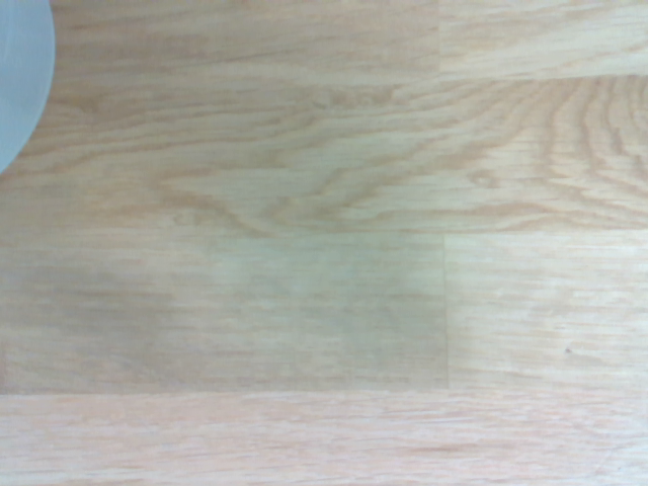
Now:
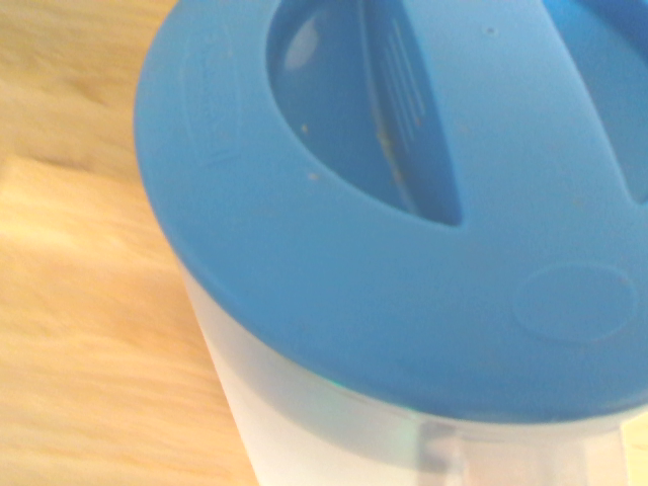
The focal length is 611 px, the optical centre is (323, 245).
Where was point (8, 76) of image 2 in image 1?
out of view
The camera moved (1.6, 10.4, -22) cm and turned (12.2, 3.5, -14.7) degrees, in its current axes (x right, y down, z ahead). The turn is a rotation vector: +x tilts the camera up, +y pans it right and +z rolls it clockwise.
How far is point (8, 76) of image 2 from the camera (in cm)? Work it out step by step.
Same point in image 1: out of view, so can't triangulate
Depth by eye: about 41.9 cm
